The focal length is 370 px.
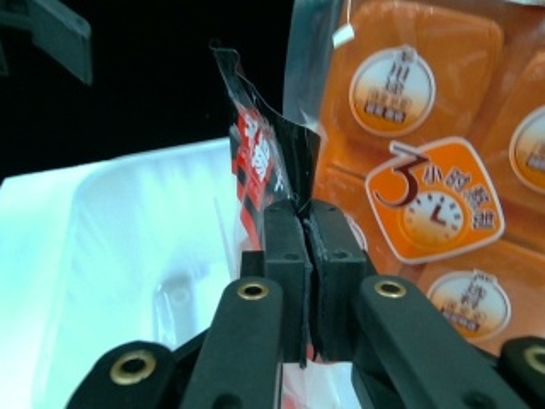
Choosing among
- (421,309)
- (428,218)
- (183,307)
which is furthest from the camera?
(183,307)

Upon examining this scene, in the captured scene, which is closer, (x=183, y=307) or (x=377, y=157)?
(x=377, y=157)

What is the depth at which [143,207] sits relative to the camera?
20.8cm

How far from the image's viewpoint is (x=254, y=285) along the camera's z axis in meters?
0.07

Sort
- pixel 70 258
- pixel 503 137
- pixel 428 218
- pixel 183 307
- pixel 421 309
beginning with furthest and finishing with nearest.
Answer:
pixel 70 258 → pixel 183 307 → pixel 428 218 → pixel 503 137 → pixel 421 309

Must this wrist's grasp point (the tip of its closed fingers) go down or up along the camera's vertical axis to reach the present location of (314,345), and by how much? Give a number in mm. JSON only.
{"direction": "down", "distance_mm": 25}

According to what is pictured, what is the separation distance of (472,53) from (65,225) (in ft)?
0.96

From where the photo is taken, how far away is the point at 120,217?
198mm

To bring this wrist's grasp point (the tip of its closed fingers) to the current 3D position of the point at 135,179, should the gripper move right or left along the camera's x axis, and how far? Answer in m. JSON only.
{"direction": "left", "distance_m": 0.082}

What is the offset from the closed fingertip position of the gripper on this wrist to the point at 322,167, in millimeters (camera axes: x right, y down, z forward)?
(18, -27, 75)

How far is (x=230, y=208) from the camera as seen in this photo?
0.733ft

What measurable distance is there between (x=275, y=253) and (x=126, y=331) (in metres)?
0.17

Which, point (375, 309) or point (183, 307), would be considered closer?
point (375, 309)

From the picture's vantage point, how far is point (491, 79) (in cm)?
14.0

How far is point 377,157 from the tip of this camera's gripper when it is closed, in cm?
7.5

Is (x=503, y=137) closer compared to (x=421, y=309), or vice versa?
(x=421, y=309)

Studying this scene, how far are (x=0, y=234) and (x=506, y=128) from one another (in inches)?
13.40

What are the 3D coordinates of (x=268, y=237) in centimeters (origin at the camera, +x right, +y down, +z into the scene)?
(-0.1, 0.8, 9.1)

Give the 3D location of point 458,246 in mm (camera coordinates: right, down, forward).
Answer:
(83, 19, 165)

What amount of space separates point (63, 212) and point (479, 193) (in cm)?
30.0

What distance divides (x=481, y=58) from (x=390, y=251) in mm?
89

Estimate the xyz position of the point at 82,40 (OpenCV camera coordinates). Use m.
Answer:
(-0.081, -0.070, 0.155)

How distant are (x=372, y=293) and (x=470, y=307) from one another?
12.7 cm

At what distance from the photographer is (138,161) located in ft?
0.64

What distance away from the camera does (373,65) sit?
156 mm

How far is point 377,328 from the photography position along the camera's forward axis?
0.07 meters

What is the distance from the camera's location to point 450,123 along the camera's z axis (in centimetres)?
15.2
